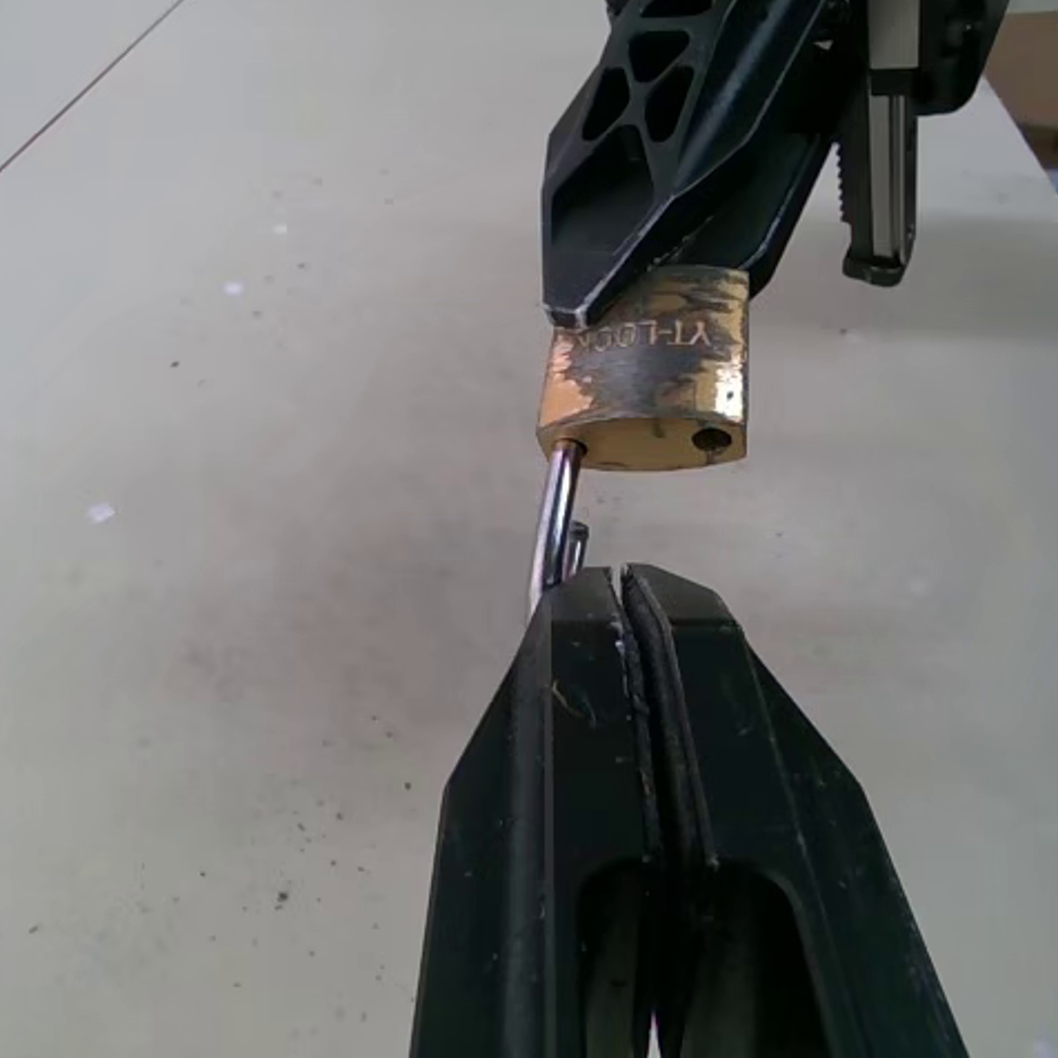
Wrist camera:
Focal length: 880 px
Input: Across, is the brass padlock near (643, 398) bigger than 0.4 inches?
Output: yes
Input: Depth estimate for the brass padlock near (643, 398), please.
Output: Approximately 4.0 inches.
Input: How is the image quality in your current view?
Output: Slightly soft, with muted, even lighting.
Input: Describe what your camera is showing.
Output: A black gripper holds the body of an open brass padlock above a pale surface, while another black gripper reaches in beside its shackle.
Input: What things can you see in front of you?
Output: I can see a brass padlock with a metal shackle, two black grippers, and a pale, speckled surface.
